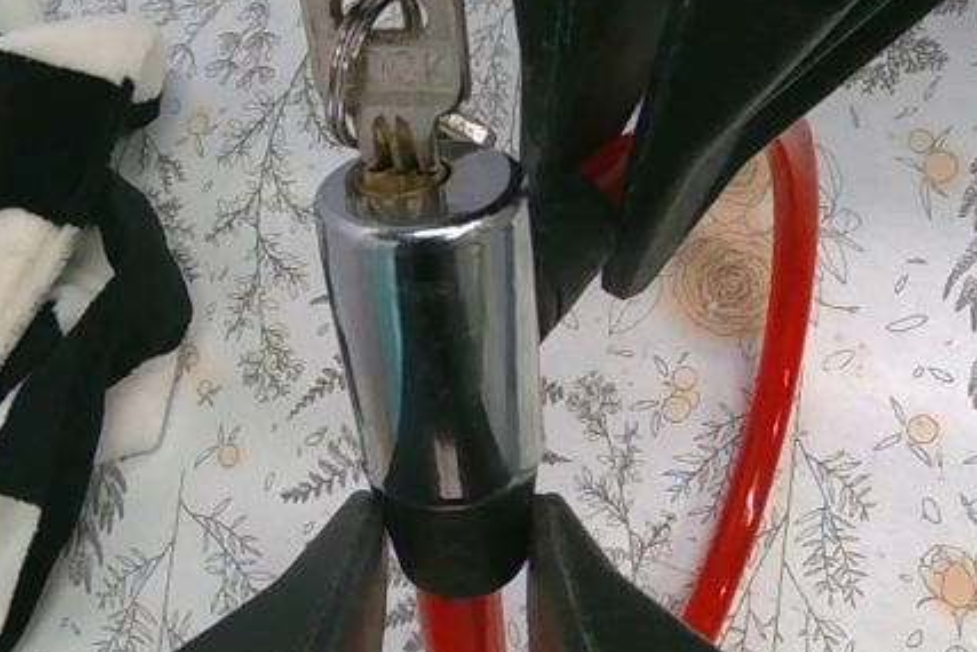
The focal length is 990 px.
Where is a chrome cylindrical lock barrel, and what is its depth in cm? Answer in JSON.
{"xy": [426, 248], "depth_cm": 10.5}
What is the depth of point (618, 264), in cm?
15.7
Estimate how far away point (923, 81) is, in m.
0.333
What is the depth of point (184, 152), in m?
0.388
